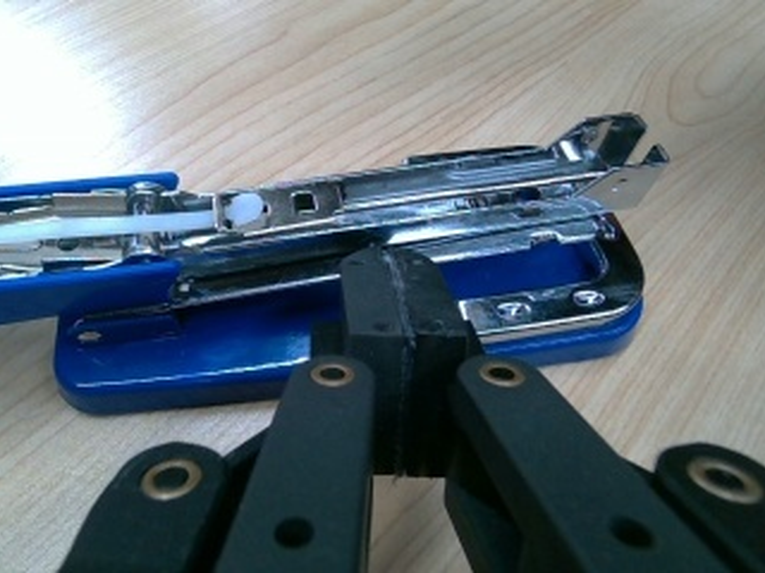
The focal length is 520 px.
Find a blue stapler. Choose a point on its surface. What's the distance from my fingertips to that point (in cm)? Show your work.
Where the fingertips would meet: at (378, 295), depth ≈ 11.2 cm
Blue stapler: at (182, 280), depth ≈ 10.2 cm
Forward = object depth − fingertip depth = 10.2 − 11.2 = -1.0 cm
Right of the fingertips ≈ -3.9 cm
Down from the fingertips ≈ -0.3 cm
Distance = √(forward² + right² + down²) = √((-1.0)² + (-3.9)² + (-0.3)²) = 4.0 cm
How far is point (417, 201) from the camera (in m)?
0.108
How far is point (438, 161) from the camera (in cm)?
11.8
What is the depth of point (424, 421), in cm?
7.3
